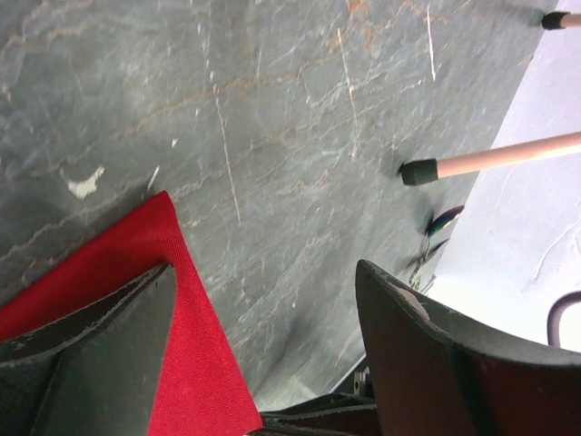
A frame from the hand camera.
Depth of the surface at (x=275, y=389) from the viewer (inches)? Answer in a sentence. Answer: I'd estimate 12.5 inches.
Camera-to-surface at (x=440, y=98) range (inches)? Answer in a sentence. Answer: The surface at (x=440, y=98) sits about 12.3 inches away.
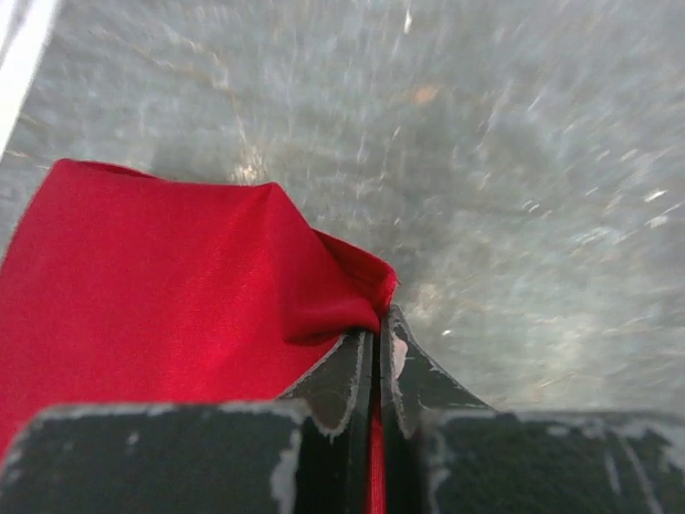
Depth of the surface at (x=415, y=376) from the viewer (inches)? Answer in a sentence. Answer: I'd estimate 3.5 inches.
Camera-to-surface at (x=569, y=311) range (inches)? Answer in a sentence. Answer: The surface at (x=569, y=311) sits about 16.4 inches away.
